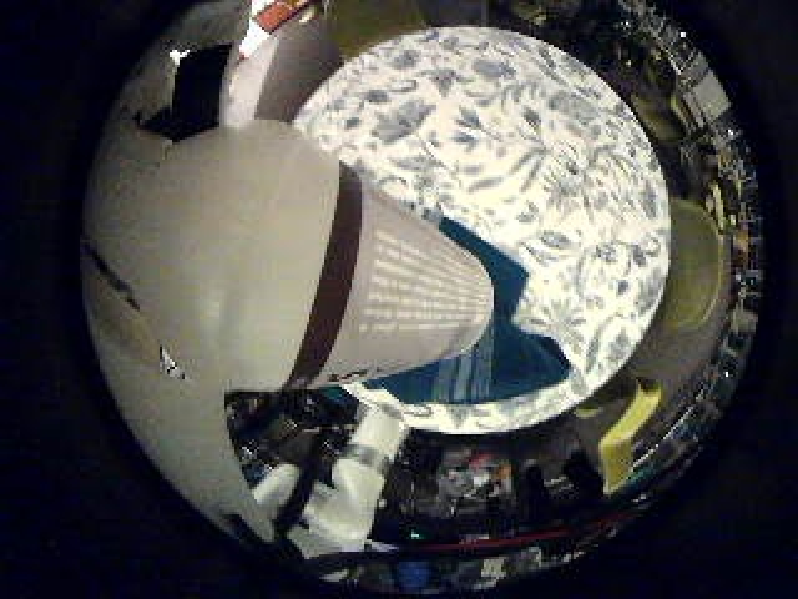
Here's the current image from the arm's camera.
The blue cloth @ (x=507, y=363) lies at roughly 189mm from the camera.
